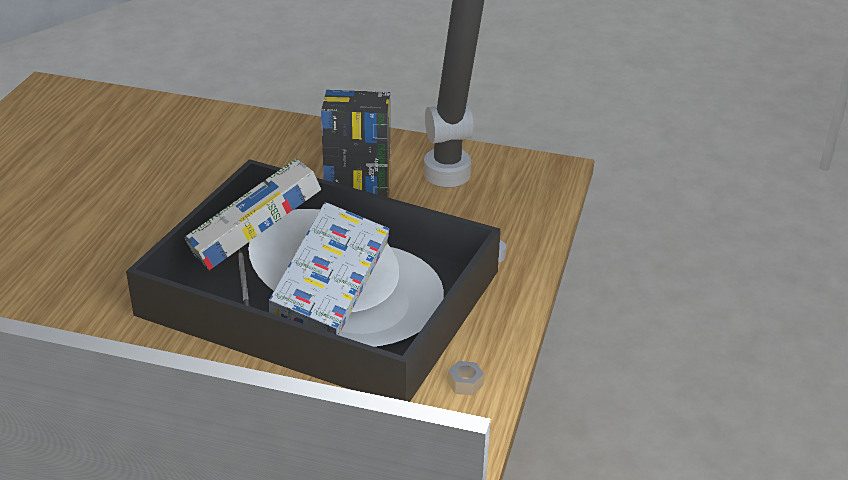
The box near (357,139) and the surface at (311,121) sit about 0.29 m from each other.
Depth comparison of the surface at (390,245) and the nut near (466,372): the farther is the surface at (390,245).
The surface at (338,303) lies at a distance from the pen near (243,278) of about 0.20 m.
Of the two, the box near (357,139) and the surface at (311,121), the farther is the surface at (311,121).
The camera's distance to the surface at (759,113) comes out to 3.33 m.
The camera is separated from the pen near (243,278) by 1.60 m.
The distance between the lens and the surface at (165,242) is 1.55 m.
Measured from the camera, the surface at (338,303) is 1.45 m away.
